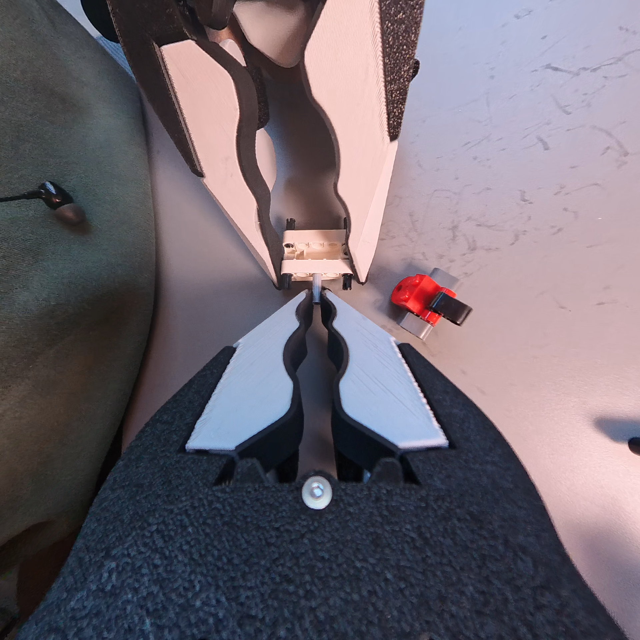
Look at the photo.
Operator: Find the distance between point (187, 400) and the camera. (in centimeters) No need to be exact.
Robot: 7 centimetres
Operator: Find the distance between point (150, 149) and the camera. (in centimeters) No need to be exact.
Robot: 20 centimetres
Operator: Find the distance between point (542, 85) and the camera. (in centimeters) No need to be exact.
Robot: 13 centimetres
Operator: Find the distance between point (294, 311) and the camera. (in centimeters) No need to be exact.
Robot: 11 centimetres
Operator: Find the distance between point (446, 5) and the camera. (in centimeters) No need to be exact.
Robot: 15 centimetres
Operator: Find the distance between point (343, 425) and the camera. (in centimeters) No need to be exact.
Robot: 7 centimetres
